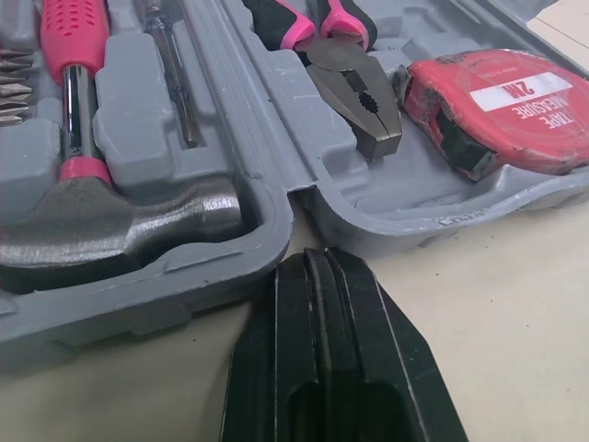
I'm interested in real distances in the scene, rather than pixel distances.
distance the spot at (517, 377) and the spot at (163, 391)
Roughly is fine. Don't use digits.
Eight centimetres.
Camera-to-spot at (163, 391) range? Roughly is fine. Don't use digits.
Eight centimetres.
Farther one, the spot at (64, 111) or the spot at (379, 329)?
The spot at (64, 111).
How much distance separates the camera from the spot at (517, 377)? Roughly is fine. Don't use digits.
Nine centimetres.
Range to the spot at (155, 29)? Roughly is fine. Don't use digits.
Fourteen centimetres.
